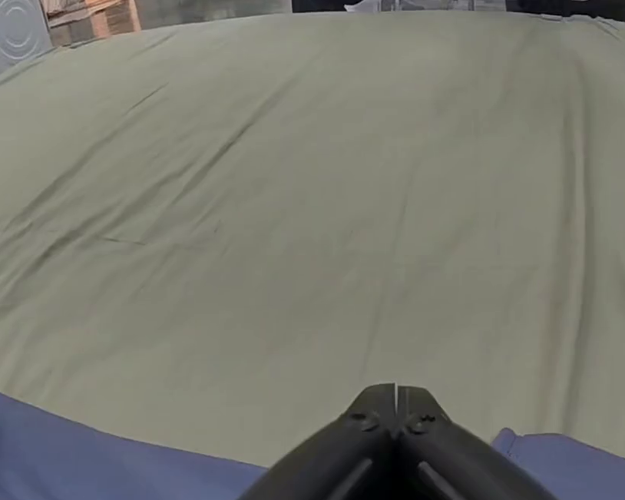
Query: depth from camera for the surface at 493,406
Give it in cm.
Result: In this image, the depth of the surface at 493,406 is roughly 20.4 centimeters.
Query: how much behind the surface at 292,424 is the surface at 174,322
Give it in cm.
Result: Along the optical axis, the surface at 174,322 lies beyond the surface at 292,424 by 6.3 centimeters.
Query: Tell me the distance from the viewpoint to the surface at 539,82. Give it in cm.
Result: The depth of the surface at 539,82 is 48.7 centimeters.
